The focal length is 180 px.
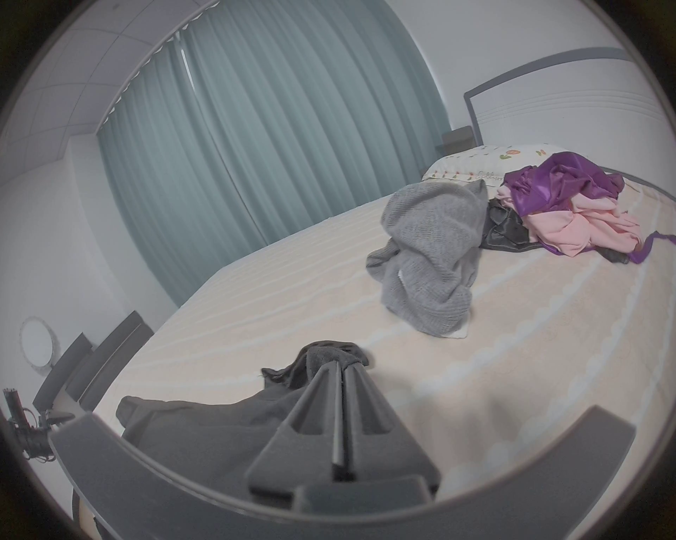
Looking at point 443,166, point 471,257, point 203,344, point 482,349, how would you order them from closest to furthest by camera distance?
point 482,349
point 471,257
point 203,344
point 443,166

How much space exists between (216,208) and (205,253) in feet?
1.542

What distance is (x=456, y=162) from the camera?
0.646 meters

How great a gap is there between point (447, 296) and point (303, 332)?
196 mm

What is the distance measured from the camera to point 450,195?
0.725ft

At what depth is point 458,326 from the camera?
15.6cm

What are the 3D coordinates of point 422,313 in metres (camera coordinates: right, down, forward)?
(0.082, 0.041, 0.164)

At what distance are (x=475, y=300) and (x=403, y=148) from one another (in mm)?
1378

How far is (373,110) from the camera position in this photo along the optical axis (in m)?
1.002

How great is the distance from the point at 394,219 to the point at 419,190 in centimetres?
5.6

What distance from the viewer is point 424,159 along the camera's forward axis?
3.912 feet

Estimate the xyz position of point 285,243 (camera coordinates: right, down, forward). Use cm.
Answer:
(-27.7, -14.6, 95.3)

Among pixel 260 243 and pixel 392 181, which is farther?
pixel 260 243

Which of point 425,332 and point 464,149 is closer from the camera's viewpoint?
point 425,332

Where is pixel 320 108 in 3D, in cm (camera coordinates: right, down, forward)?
(-11.6, -111.6, 99.7)

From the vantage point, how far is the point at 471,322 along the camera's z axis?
0.160 meters

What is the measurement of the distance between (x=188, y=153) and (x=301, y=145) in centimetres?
99.1

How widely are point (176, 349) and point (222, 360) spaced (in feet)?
0.874

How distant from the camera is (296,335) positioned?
0.258 m

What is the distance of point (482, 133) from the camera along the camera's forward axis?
2.383ft

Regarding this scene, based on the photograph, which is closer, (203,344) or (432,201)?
(432,201)

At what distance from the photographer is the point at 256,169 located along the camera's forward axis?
1192 mm

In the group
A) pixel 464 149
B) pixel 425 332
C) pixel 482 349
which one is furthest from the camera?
pixel 464 149
